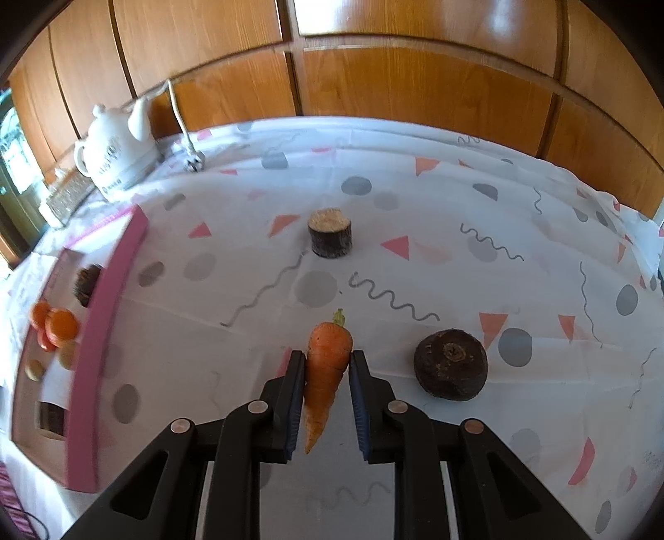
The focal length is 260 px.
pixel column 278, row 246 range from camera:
20.6 cm
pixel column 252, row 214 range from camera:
23.1 cm
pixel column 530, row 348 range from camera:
13.4 cm
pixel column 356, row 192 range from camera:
23.6 cm
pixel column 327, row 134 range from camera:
30.3 cm
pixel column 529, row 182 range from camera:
23.6 cm
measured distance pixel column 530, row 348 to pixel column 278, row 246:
21.2 cm
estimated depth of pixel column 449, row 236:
20.0 cm
